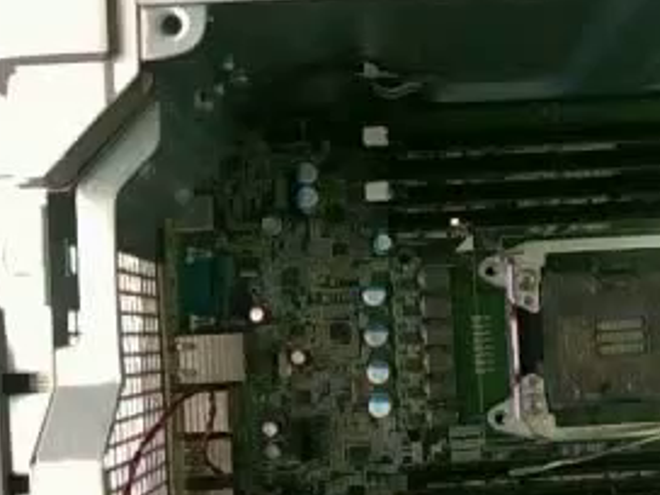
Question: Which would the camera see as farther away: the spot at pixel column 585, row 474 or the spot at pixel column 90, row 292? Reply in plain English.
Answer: Out of the spot at pixel column 585, row 474 and the spot at pixel column 90, row 292, the one further from the camera is the spot at pixel column 585, row 474.

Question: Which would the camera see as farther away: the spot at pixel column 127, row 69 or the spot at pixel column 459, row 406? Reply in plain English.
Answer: Out of the spot at pixel column 127, row 69 and the spot at pixel column 459, row 406, the one further from the camera is the spot at pixel column 459, row 406.

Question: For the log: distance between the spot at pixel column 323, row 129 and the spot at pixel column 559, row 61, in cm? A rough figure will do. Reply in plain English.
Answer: Going straight from the spot at pixel column 323, row 129 to the spot at pixel column 559, row 61 covers 9 cm.

